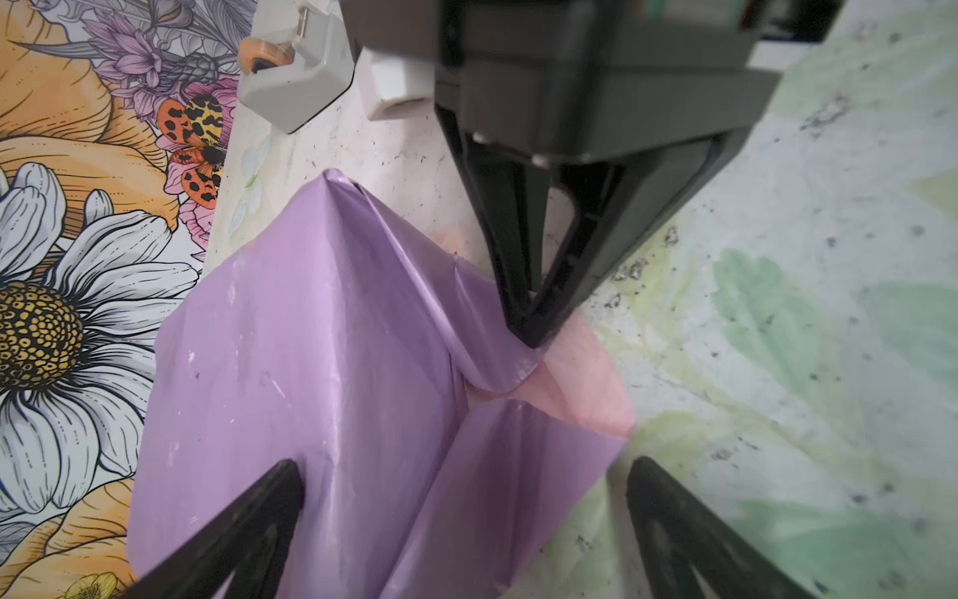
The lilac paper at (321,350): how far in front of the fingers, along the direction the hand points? Estimated 22 millimetres.
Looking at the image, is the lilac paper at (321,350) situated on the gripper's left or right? For the lilac paper at (321,350), it's left.
